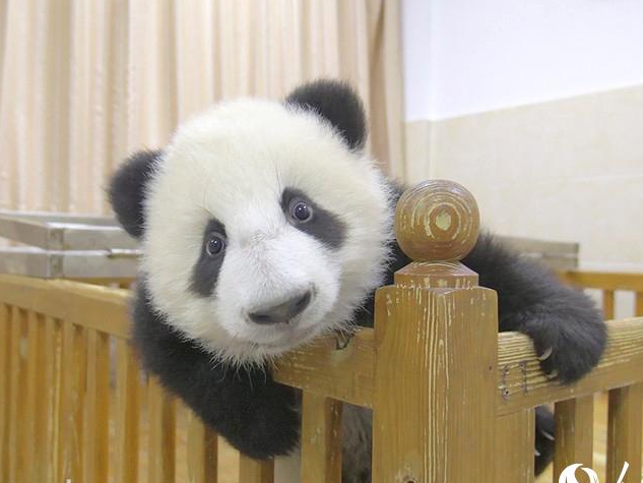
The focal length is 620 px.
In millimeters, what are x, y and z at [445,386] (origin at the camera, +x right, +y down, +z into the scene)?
(96, 113, 475)

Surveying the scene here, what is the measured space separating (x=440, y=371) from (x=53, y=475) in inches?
38.0

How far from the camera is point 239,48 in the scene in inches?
85.7

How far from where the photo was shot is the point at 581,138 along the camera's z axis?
2.08 m

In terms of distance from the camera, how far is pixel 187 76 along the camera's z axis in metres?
2.07

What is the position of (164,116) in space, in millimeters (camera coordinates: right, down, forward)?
(-516, -410, 2057)

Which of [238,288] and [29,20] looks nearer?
[238,288]

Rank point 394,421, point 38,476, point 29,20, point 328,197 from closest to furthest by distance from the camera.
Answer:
point 394,421 → point 328,197 → point 38,476 → point 29,20

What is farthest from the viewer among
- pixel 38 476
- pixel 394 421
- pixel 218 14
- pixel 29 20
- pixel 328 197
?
pixel 218 14

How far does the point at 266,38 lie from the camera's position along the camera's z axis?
224 centimetres

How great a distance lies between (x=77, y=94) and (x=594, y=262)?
1.73 metres

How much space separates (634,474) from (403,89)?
219cm

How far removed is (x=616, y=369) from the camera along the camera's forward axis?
665 mm

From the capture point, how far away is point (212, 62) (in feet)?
6.98

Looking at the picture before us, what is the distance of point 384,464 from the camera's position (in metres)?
0.51

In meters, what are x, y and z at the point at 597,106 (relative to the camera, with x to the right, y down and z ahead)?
(0.93, -0.45, 2.04)

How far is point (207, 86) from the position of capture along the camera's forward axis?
2.10 meters

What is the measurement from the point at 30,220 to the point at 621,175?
173cm

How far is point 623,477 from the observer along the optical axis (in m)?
0.70

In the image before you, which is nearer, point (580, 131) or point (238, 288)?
point (238, 288)

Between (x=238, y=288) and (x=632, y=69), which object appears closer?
(x=238, y=288)

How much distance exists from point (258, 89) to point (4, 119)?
32.7 inches

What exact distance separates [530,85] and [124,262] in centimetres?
159
